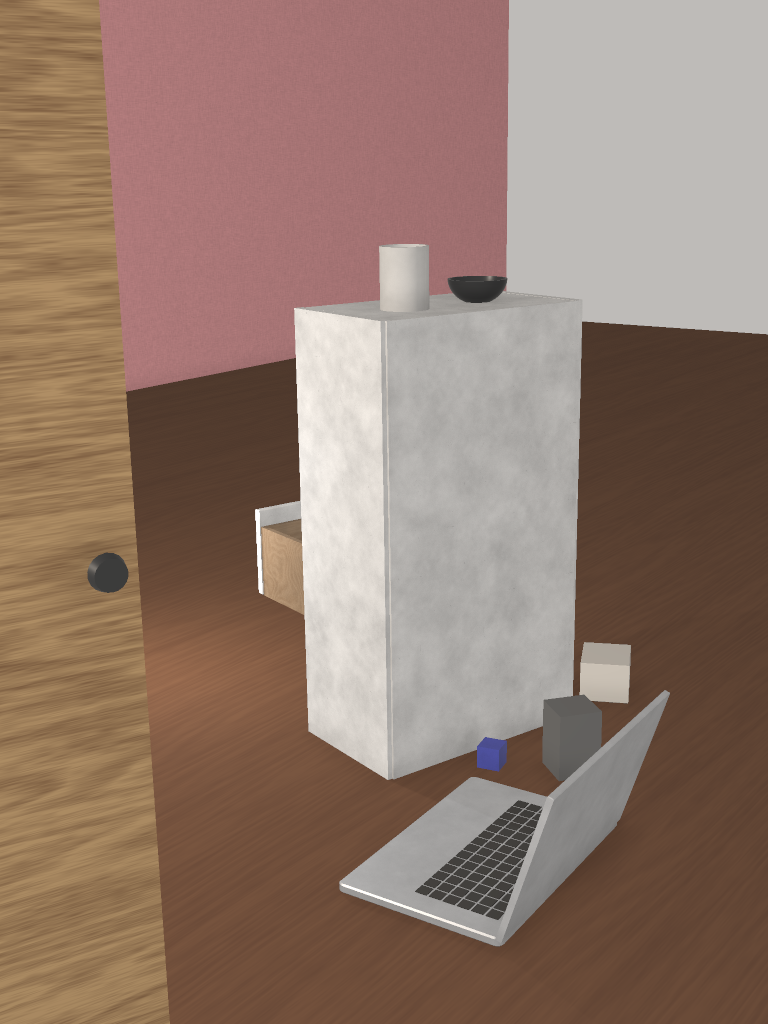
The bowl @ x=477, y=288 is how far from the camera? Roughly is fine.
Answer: 1.8 m
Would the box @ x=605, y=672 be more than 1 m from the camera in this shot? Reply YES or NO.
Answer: YES
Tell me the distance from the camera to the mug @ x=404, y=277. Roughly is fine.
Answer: 1.7 m
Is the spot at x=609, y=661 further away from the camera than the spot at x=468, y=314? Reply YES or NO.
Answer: YES
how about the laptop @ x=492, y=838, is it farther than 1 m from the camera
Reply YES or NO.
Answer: YES
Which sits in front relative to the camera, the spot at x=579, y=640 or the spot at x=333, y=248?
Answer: the spot at x=579, y=640
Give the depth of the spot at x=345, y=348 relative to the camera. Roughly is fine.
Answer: 1.7 m
